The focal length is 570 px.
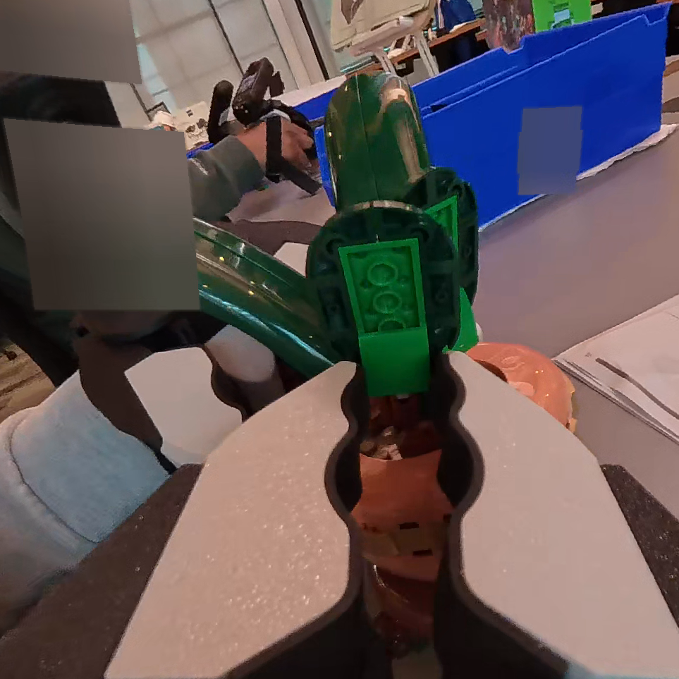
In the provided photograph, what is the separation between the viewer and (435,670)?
0.537ft

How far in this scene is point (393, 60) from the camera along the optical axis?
4.071 m

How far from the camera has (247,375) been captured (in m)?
0.236

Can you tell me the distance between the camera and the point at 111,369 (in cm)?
21.3

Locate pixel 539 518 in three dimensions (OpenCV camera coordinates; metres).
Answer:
(0.030, 0.027, 0.077)

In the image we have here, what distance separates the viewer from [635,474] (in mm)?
198

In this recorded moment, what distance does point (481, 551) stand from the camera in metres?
0.073

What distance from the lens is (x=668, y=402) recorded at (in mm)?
222

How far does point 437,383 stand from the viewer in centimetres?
12.4

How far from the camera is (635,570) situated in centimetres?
6.8
